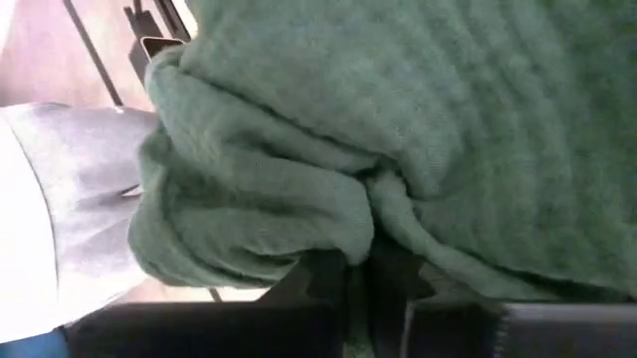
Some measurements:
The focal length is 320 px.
the surface at (543, 330) / the green garment located at (360, 215) distance ... 5.4 centimetres
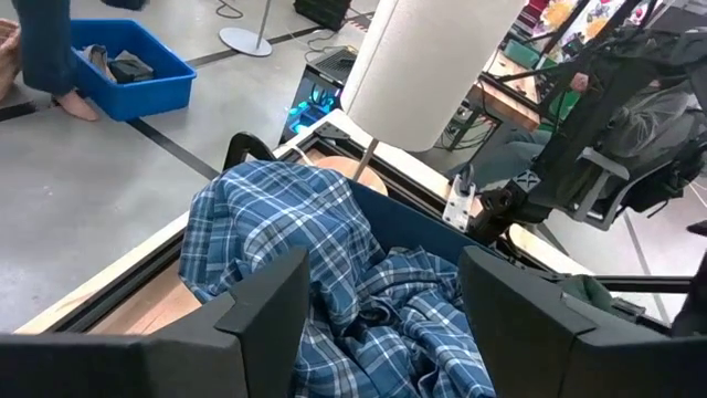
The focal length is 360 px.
the surface at (152, 326) / the surface at (271, 64) distance ... 291.0 centimetres
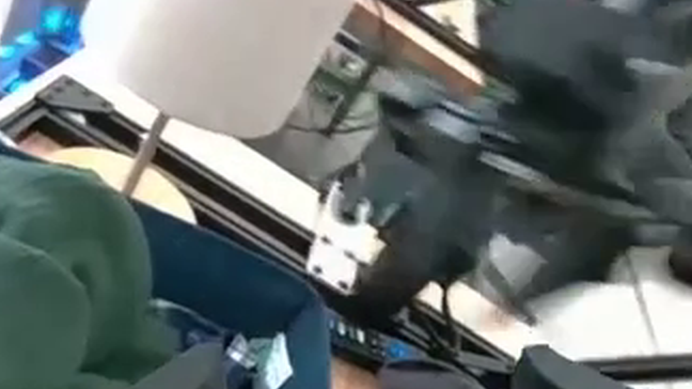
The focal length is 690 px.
the surface at (430, 323) / the surface at (84, 240) distance ... 45.7 centimetres
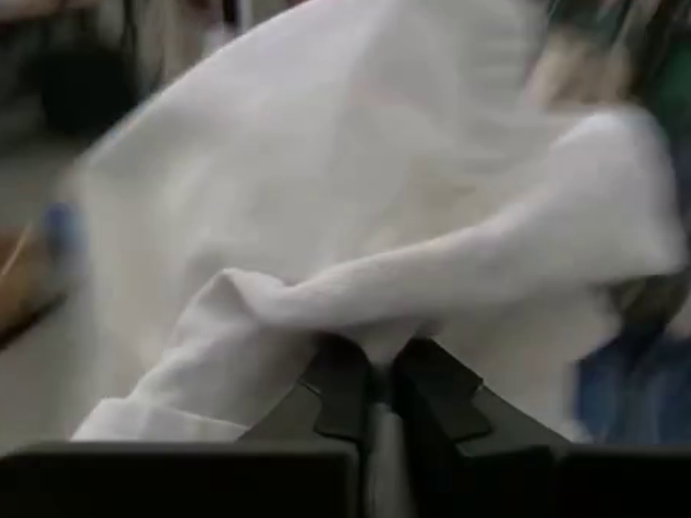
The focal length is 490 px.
the surface at (257, 447) / the white garment located at (347, 320) distance ... 5.1 centimetres
